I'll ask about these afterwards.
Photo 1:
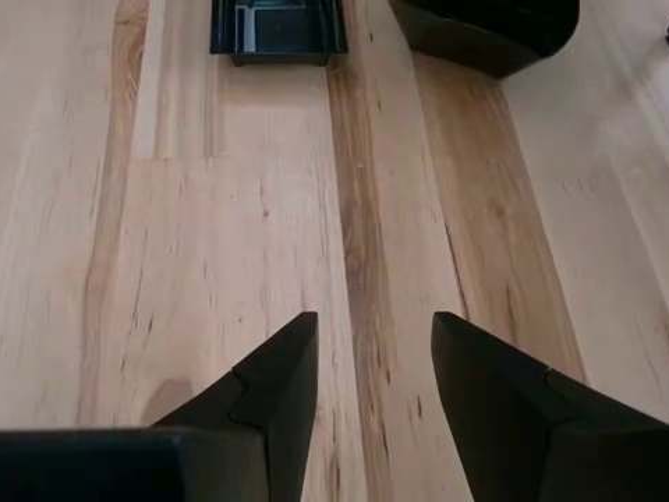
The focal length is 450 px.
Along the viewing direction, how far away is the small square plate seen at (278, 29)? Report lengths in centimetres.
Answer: Approximately 22.1 centimetres.
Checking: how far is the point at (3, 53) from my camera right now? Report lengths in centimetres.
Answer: The camera is 21.2 centimetres from the point at (3, 53).
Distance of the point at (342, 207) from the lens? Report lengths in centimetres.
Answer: Around 19.1 centimetres.
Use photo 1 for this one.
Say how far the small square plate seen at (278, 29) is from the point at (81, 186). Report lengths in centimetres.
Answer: I'd say 11.7 centimetres.
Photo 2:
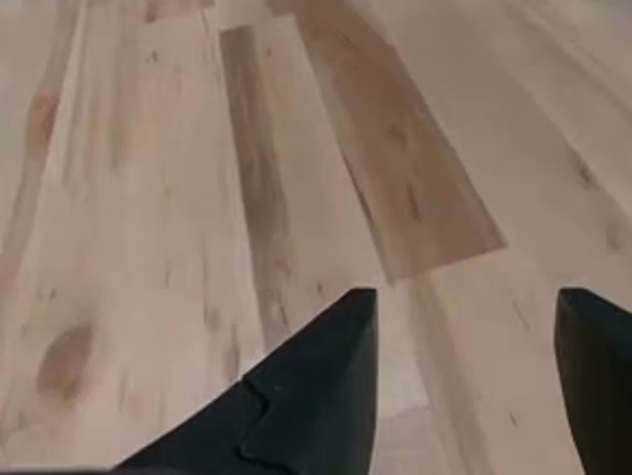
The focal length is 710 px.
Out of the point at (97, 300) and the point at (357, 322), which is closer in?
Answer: the point at (357, 322)
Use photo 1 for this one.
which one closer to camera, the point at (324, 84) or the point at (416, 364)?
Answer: The point at (416, 364), it seems.
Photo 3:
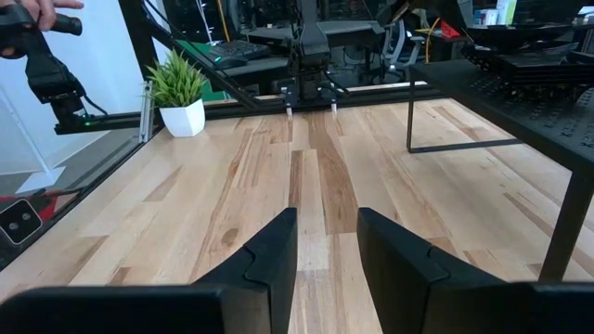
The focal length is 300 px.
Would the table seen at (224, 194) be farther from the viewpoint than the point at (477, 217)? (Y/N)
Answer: Y
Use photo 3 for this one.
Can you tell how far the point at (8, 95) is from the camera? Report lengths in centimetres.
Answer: 164.4 centimetres or so.
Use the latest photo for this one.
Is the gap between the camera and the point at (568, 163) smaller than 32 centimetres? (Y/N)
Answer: Y
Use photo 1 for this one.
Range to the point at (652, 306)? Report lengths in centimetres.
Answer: I'd say 18.2 centimetres.
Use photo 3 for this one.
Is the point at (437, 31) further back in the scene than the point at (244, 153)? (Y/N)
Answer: Y
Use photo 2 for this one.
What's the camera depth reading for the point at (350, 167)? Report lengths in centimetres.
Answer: Its depth is about 29.7 centimetres.
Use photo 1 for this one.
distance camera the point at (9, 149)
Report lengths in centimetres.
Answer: The camera is 19.1 centimetres from the point at (9, 149).
